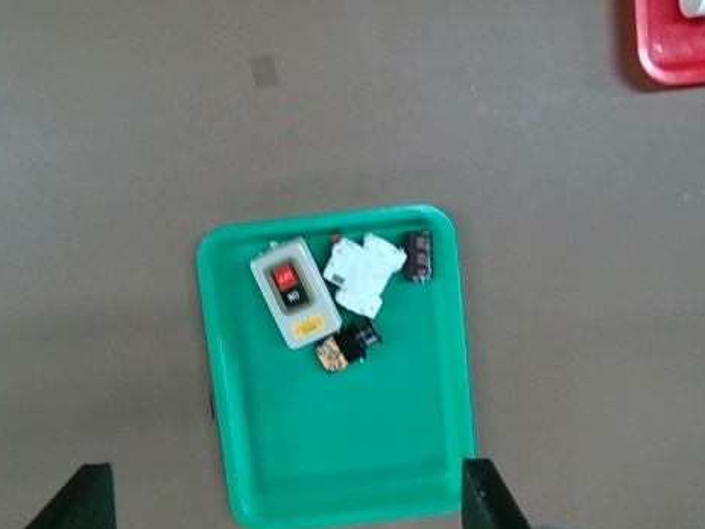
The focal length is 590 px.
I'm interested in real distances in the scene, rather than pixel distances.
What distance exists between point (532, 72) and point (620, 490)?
475 millimetres

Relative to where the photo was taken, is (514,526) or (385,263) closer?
(514,526)

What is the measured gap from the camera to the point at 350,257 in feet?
1.954

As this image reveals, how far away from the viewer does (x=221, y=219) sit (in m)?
0.611

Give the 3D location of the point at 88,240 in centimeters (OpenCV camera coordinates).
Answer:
(-27.7, -2.5, 60.6)

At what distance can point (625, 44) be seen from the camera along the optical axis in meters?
0.612

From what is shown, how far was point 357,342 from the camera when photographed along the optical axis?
0.608 metres

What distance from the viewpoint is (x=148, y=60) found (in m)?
0.584

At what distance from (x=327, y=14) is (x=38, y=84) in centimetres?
30.3

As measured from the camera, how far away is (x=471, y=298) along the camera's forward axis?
64.0cm

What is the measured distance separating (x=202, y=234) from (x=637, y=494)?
0.567 meters

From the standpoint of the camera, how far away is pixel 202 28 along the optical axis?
22.96 inches

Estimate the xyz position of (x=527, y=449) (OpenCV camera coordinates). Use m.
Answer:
(0.195, 0.206, 0.668)

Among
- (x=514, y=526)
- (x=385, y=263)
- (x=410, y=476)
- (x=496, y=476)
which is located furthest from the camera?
(x=410, y=476)

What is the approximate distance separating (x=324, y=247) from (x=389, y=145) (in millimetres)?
126

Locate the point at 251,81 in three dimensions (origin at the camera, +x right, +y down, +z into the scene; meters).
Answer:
(-0.103, -0.187, 0.594)

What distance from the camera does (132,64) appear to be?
58.4cm

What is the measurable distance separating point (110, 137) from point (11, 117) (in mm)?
103

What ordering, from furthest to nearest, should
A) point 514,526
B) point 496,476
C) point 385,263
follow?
point 385,263, point 496,476, point 514,526

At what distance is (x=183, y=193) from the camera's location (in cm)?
60.5

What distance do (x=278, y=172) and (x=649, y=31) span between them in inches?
16.06

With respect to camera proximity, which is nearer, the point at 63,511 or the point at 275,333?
the point at 63,511

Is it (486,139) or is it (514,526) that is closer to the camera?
(514,526)
